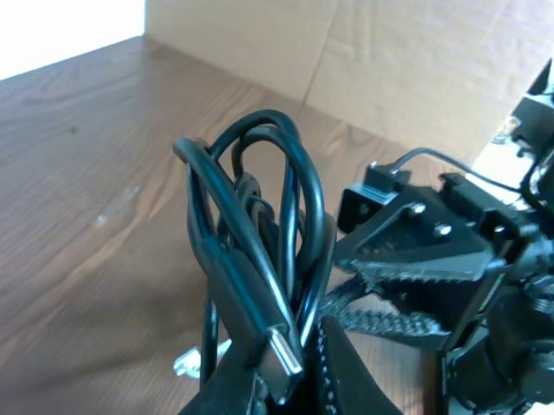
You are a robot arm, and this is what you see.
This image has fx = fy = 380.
**Tell me how far into the scene pixel column 487, row 307 sits, measured from the camera. Report lengths in centimetres.**
around 20.5 cm

**Please verify whether the lens is less than 3 cm from pixel column 334, row 390. Reply YES or NO.**
NO

**How far away does pixel column 155, row 280 sit from the point where this was shot? Report lengths in centimetres.**
around 41.2 cm

**How much more depth does pixel column 112, row 87 have than pixel column 96, row 202? Report lengths in centimetres.**
around 21.6 cm

